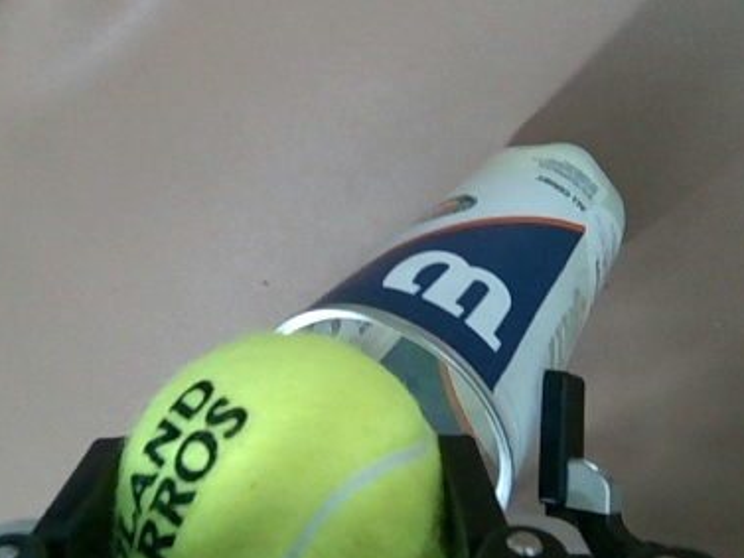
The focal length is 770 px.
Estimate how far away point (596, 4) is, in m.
0.34
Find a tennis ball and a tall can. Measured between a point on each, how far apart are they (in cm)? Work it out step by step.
Tennis ball: pixel (279, 531), depth ≈ 12.1 cm
Tall can: pixel (476, 302), depth ≈ 21.0 cm
Offset across the image ≈ 5.3 cm
Depth offset = 21.0 - 12.1 = 8.9 cm
Straight-line distance = √(offset across the image² + depth offset²) = √(5.3² + 8.9²) = 10.4 cm
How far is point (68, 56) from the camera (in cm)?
45.8
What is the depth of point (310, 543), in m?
0.12
